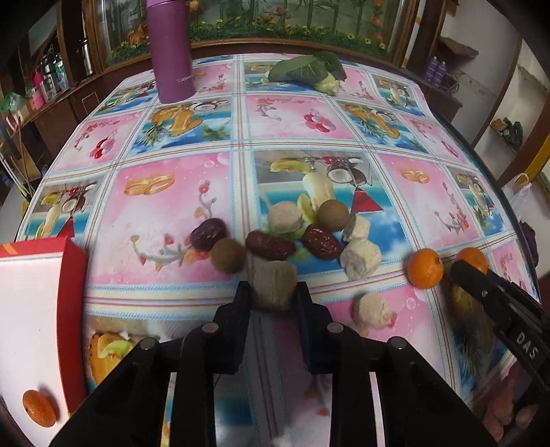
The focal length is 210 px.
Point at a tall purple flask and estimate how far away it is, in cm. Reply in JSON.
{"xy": [167, 65], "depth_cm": 20.4}
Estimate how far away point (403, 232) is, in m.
0.162
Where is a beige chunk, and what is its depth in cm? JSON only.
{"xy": [274, 283], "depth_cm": 11.2}
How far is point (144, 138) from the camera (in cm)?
20.5
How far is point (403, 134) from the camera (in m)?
0.262
